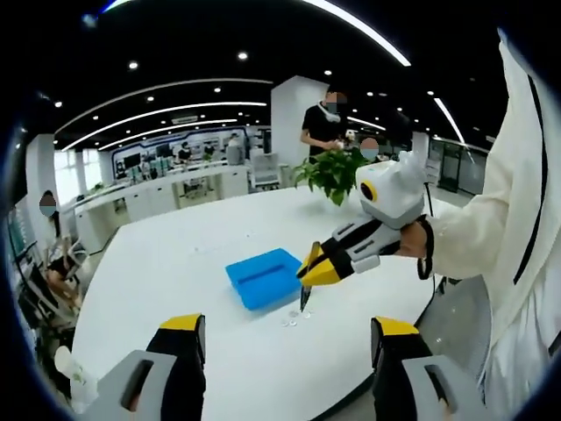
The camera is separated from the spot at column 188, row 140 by 178.6 in.
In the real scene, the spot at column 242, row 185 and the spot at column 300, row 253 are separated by 97.8 in, point to point.
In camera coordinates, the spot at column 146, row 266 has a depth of 18.8 in.
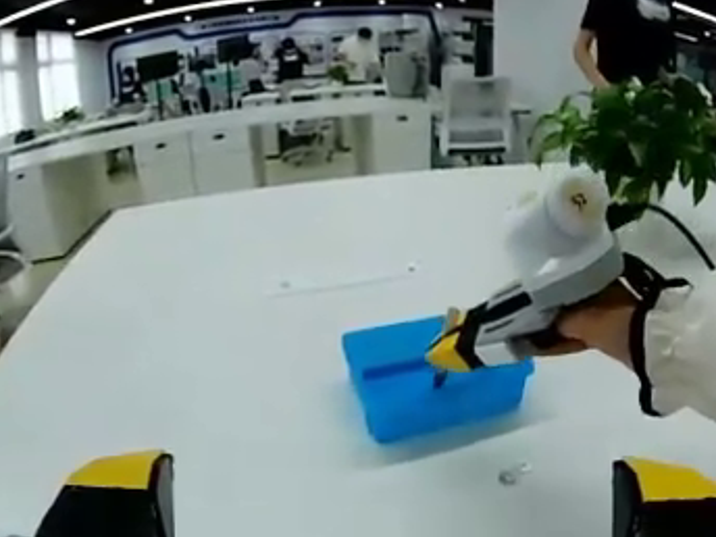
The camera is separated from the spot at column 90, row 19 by 195.9 in.
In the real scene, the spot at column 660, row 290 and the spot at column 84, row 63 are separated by 291.5 in, point to point.
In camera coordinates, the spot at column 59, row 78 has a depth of 192.0 in.
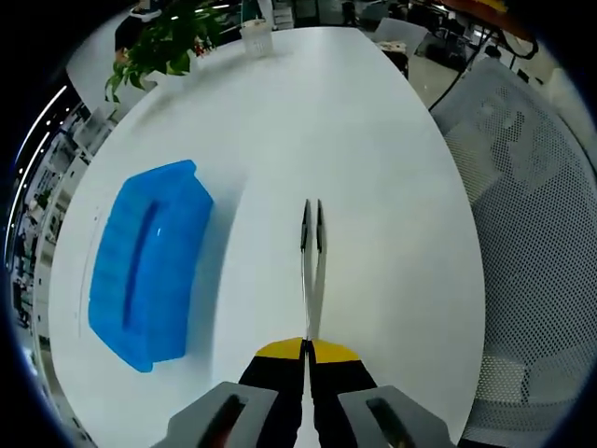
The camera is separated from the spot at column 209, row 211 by 6.6 in.
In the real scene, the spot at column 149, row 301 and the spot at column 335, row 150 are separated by 8.1 in, point to point.
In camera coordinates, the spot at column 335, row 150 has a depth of 7.3 in.
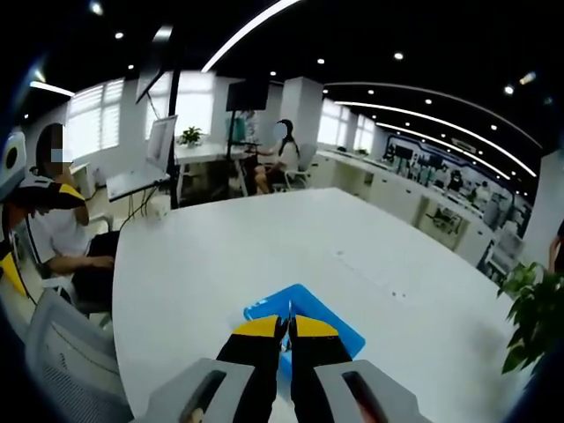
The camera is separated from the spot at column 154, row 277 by 13.1 in.
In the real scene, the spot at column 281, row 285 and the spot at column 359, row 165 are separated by 120.6 in, point to point.
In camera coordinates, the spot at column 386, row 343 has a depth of 10.6 in.
